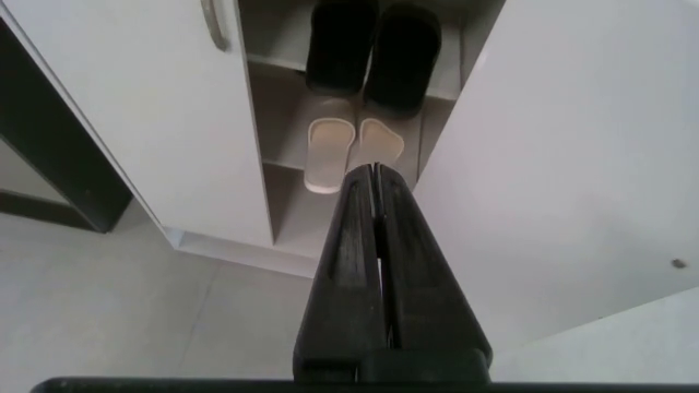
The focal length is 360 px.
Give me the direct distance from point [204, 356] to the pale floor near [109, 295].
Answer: 286 millimetres
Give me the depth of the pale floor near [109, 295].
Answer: 867 millimetres
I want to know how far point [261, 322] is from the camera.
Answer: 852 millimetres
